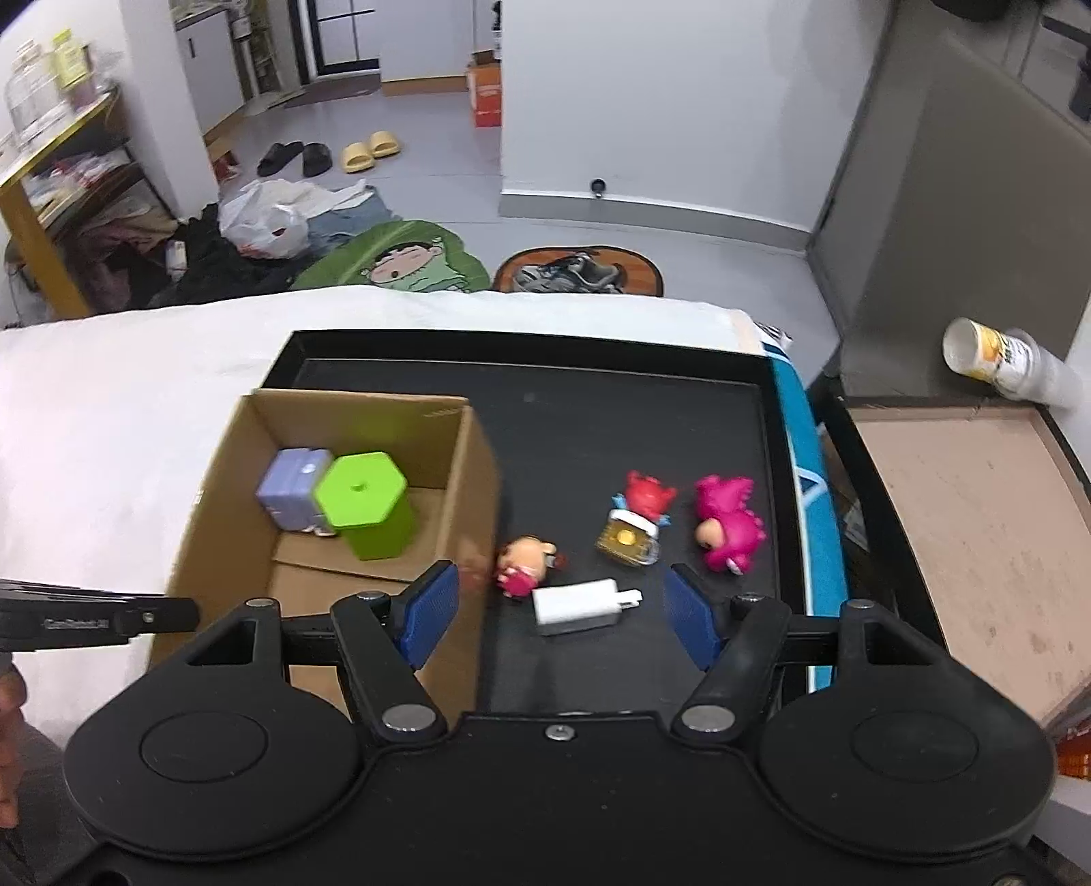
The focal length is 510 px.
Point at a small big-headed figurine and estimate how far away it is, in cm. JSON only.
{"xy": [524, 564], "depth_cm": 29.7}
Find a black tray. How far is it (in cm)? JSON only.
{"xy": [573, 414], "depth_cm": 39.4}
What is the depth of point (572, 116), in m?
1.12
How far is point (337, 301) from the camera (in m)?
0.47
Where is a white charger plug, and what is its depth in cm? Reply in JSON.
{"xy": [592, 604], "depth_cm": 28.0}
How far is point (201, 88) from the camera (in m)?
1.55
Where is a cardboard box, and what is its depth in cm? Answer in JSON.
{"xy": [236, 555], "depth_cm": 27.6}
